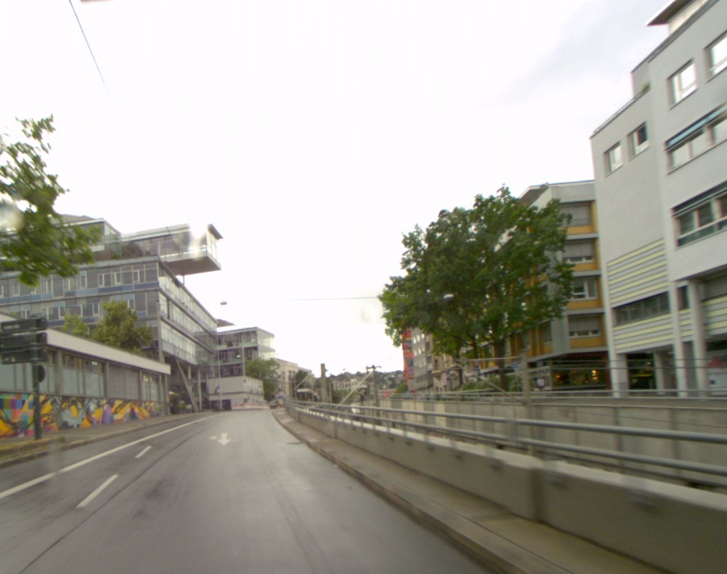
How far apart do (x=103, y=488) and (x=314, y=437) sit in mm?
9001

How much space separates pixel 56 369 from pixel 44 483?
59.6ft

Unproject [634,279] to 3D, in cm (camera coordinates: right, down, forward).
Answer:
(1497, 8, 3641)

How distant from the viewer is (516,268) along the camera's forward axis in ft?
153

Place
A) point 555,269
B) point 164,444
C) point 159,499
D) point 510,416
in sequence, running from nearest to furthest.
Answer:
point 159,499 < point 164,444 < point 510,416 < point 555,269

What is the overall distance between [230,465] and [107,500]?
4110 millimetres

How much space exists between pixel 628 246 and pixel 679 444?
23779mm

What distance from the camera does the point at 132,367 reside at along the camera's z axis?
34.7 metres

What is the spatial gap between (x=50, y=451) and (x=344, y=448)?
29.0 ft

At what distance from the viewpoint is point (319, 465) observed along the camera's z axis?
1136cm

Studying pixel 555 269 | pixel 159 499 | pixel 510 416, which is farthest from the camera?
pixel 555 269

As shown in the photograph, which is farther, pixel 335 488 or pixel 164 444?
pixel 164 444

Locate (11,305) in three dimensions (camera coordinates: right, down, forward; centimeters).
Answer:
(-4365, 112, 5658)

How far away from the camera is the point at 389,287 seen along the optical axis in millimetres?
56392

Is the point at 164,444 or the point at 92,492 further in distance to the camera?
the point at 164,444

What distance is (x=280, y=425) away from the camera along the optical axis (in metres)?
25.1

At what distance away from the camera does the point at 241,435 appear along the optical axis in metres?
19.8

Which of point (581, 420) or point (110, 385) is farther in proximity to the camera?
point (110, 385)

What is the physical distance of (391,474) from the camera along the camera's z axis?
915 centimetres

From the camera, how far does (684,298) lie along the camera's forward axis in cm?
3309

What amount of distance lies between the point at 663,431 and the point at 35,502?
15.5 m

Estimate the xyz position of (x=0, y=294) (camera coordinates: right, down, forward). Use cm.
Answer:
(-4520, -25, 5665)

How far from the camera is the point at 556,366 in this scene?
55.2 m
